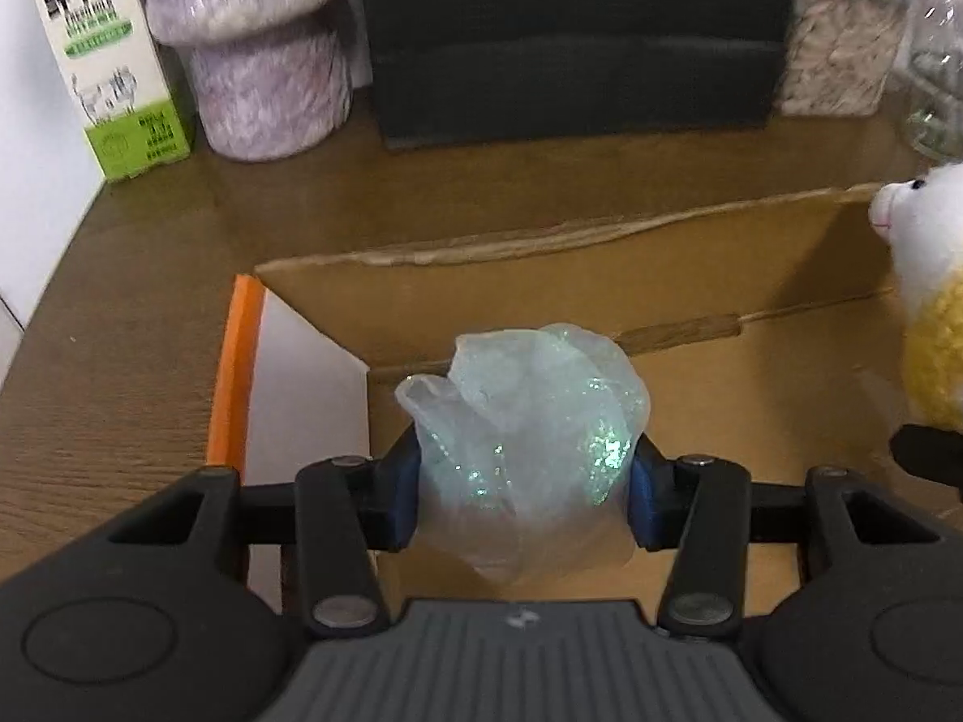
**Compared to 11 centimeters, is the iridescent plastic bag at (532, 424) wider? (Y/N)**
N

**Any idea how far the cardboard box at (758, 318) is from the iridescent plastic bag at (532, 424)?**
around 17.2 centimeters

**Which is closer to where the photo was taken from, the cardboard box at (758, 318) or the iridescent plastic bag at (532, 424)?**
the iridescent plastic bag

